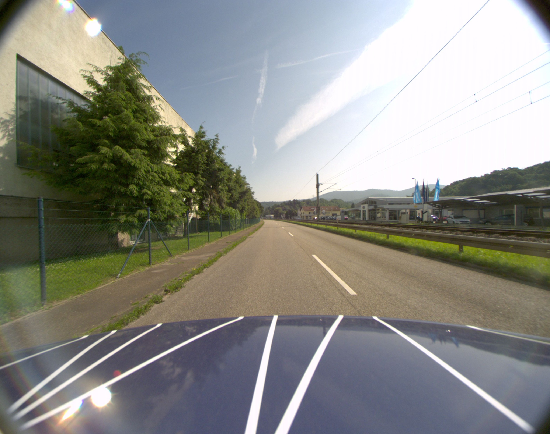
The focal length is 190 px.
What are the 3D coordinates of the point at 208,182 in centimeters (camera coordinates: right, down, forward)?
(-528, -285, 1519)

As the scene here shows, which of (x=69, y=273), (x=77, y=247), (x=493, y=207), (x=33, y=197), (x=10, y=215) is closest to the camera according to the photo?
(x=69, y=273)

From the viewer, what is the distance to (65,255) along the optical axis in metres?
8.11

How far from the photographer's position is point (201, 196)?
1471 cm

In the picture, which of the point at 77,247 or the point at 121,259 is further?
the point at 77,247

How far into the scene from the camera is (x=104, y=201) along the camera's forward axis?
8.56 meters

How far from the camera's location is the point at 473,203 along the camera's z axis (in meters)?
26.2

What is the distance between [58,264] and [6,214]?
2.15 meters

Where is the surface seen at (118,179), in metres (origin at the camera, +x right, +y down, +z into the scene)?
(-5.77, -1.45, 7.06)

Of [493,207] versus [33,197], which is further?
[493,207]

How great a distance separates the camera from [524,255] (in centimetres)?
447

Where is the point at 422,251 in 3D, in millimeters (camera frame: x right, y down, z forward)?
(5481, 1200, 7219)

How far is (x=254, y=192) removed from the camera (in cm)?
4714

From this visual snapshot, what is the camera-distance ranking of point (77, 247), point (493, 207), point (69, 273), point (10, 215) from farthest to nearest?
point (493, 207)
point (77, 247)
point (10, 215)
point (69, 273)

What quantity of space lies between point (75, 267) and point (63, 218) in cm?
315

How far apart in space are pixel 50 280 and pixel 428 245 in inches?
515

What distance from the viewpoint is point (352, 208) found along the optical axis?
61.4 meters

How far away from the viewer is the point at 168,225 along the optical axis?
28.5 feet

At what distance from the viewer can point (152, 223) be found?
28.2 ft

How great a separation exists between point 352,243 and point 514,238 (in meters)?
6.82

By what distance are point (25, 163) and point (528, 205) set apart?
138 feet

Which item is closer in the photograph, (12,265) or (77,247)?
(12,265)

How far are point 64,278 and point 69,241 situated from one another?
435cm
